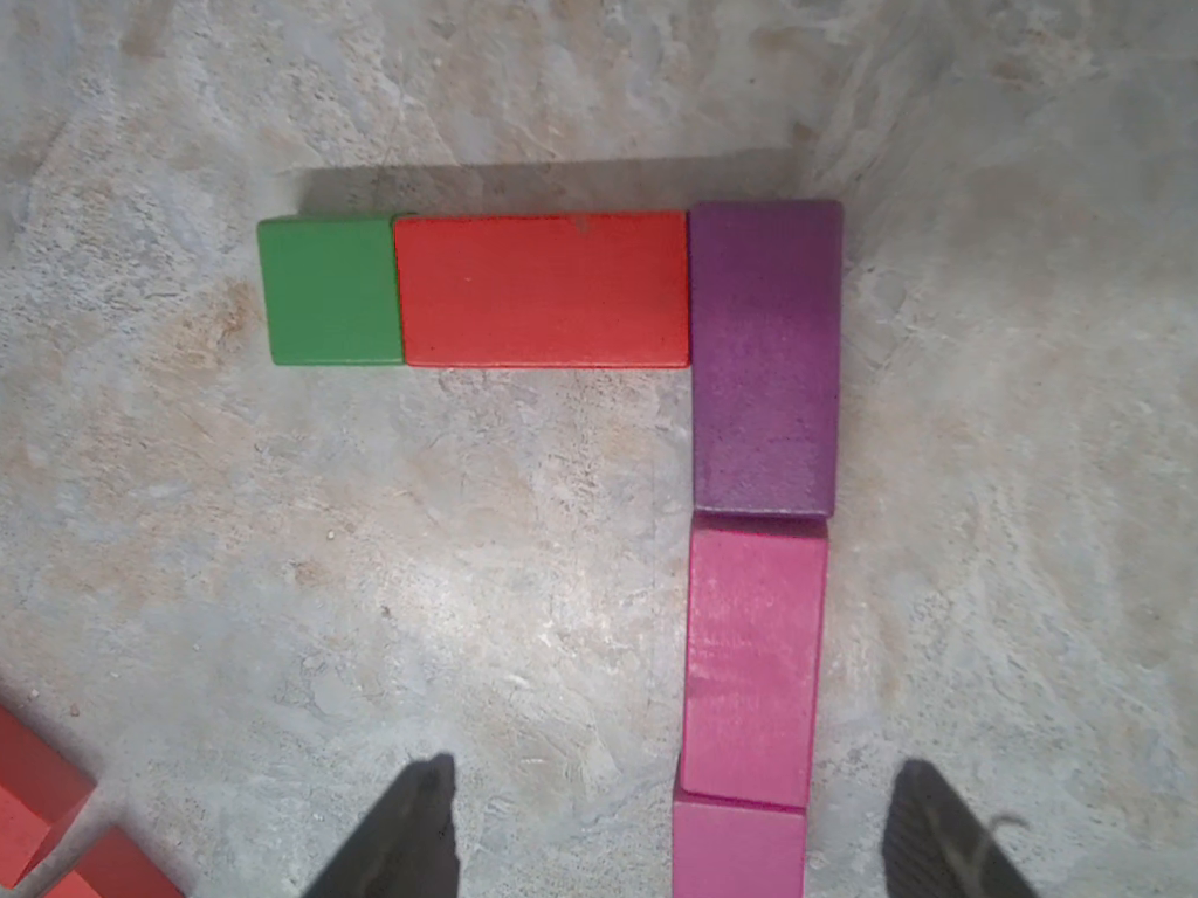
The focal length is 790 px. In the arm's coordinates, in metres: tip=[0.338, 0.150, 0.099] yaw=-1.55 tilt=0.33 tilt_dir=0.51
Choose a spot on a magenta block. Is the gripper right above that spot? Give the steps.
Magenta block: at (755, 559)
Where the gripper would land: (727, 531)
Offset right in the image ≈ 0.006 m
Offset up in the image ≈ -0.005 m
Image right, in the arm's axes = (cos(yaw), sin(yaw)) = (cos(-1.55), sin(-1.55)) = (0.021, -1.000)
Image up, in the arm's axes = (-sin(yaw), cos(yaw)) = (1.000, 0.021)
Move = offset right × image right + offset up × image up = 0.006 × (0.021, -1.000) + (-0.005) × (1.000, 0.021) = (-0.005, -0.006) m
Target = tip + move = (0.338, 0.150) + (-0.005, -0.006) = (0.333, 0.144) m
Length of the move = √((-0.005)² + (-0.006)²) = 0.008 m
Lined up (within 0.02 m)? 0.008 < 0.02, so yes
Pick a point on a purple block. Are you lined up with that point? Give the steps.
Purple block: at (763, 248)
Where the gripper would land: (727, 531)
Offset right in the image ≈ 0.006 m
Offset up in the image ≈ 0.056 m
Image right, in the arm's axes = (cos(yaw), sin(yaw)) = (cos(-1.55), sin(-1.55)) = (0.021, -1.000)
Image up, in the arm's axes = (-sin(yaw), cos(yaw)) = (1.000, 0.021)
Move = offset right × image right + offset up × image up = 0.006 × (0.021, -1.000) + 0.056 × (1.000, 0.021) = (0.056, -0.005) m
Target = tip + move = (0.338, 0.150) + (0.056, -0.005) = (0.394, 0.145) m
Length of the move = √(0.056² + (-0.005)²) = 0.056 m
Lined up (within 0.02 m)? 0.056 ≥ 0.02, so no
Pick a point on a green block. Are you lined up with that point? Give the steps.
Green block: at (326, 262)
Where the gripper would land: (727, 531)
Offset right in the image ≈ -0.086 m
Offset up in the image ≈ 0.051 m
Image right, in the arm's axes = (cos(yaw), sin(yaw)) = (cos(-1.55), sin(-1.55)) = (0.021, -1.000)
Image up, in the arm's axes = (-sin(yaw), cos(yaw)) = (1.000, 0.021)
Move = offset right × image right + offset up × image up = -0.086 × (0.021, -1.000) + 0.051 × (1.000, 0.021) = (0.049, 0.087) m
Target = tip + move = (0.338, 0.150) + (0.049, 0.087) = (0.387, 0.237) m
Length of the move = √(0.049² + 0.087²) = 0.100 m
Lined up (within 0.02 m)? 0.100 ≥ 0.02, so no
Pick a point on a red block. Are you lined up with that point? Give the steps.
Red block: at (522, 291)
Where the gripper would land: (727, 531)
Offset right in the image ≈ -0.043 m
Offset up in the image ≈ 0.046 m
Image right, in the arm's axes = (cos(yaw), sin(yaw)) = (cos(-1.55), sin(-1.55)) = (0.021, -1.000)
Image up, in the arm's axes = (-sin(yaw), cos(yaw)) = (1.000, 0.021)
Move = offset right × image right + offset up × image up = -0.043 × (0.021, -1.000) + 0.046 × (1.000, 0.021) = (0.045, 0.044) m
Target = tip + move = (0.338, 0.150) + (0.045, 0.044) = (0.383, 0.194) m
Length of the move = √(0.045² + 0.044²) = 0.063 m
Lined up (within 0.02 m)? 0.063 ≥ 0.02, so no
